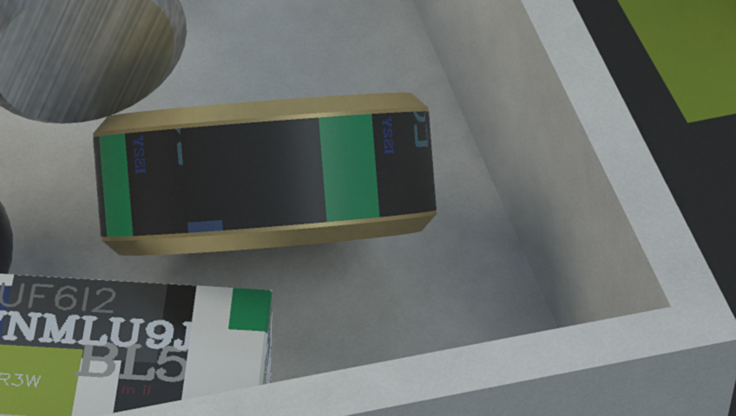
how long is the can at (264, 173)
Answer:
around 8.4 cm
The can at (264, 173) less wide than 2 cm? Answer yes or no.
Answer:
no
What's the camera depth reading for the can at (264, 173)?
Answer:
It's about 58.4 cm away.
